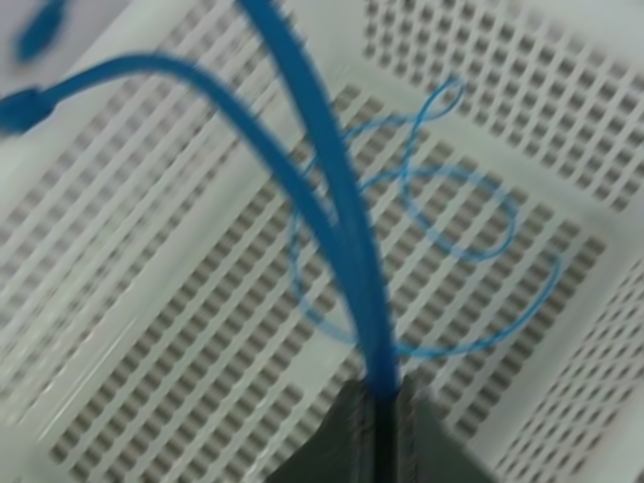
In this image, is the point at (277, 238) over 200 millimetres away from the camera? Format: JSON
{"answer": true}
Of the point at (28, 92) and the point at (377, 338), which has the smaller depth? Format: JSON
{"answer": "point at (377, 338)"}
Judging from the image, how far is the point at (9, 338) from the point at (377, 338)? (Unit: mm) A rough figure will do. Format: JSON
{"answer_mm": 248}
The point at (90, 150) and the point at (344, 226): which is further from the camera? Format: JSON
{"answer": "point at (90, 150)"}
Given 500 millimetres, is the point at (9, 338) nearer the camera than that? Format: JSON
{"answer": true}
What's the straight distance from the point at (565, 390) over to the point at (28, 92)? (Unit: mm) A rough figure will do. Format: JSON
{"answer_mm": 260}
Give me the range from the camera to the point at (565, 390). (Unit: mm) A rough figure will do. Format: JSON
{"answer_mm": 288}
